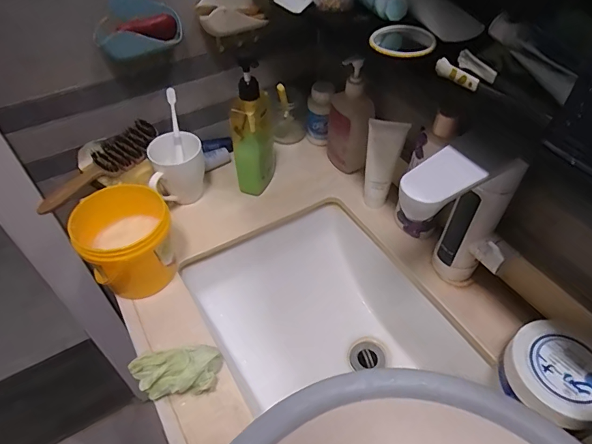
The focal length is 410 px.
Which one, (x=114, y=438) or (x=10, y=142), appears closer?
(x=10, y=142)

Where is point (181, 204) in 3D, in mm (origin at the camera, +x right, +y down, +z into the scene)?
(-195, -30, 703)

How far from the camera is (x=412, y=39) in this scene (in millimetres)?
509

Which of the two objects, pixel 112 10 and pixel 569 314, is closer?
pixel 569 314

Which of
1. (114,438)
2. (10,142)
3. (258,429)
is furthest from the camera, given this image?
(114,438)

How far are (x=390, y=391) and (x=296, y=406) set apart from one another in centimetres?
8.7

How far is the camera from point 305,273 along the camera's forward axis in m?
0.737

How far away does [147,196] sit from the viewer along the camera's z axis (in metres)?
0.581

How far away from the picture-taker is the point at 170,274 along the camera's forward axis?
1.942 ft

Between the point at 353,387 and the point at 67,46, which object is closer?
the point at 353,387

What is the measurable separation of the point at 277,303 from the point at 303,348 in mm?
97

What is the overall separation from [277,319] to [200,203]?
24.5 cm

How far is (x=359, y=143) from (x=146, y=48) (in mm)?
359

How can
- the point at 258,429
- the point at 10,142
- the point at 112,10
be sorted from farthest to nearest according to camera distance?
1. the point at 10,142
2. the point at 112,10
3. the point at 258,429

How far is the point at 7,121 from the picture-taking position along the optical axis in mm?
612

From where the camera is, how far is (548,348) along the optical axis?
18.67 inches

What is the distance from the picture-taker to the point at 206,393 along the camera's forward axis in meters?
0.494

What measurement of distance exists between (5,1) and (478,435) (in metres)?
0.843

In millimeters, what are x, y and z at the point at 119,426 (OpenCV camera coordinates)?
(-507, 587, 1180)

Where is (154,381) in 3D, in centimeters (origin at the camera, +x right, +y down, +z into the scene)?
(-16.0, 18.1, 46.6)

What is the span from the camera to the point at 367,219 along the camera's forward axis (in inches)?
27.49

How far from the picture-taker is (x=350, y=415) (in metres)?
0.635

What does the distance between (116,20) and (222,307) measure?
455 mm
